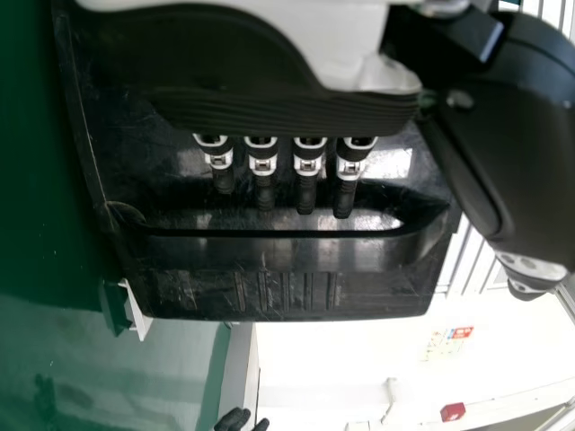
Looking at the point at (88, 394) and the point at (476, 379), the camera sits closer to the point at (88, 394).
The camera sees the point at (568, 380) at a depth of 45.2 inches.
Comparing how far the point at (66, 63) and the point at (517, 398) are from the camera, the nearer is the point at (66, 63).
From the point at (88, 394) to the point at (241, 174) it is 8.2 inches.
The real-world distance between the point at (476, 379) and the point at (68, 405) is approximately 57.5 inches.
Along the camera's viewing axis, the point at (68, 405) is 7.4 inches out.
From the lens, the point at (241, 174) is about 8.0 inches away.
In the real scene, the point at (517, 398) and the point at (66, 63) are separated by 66.1 inches, point to point.
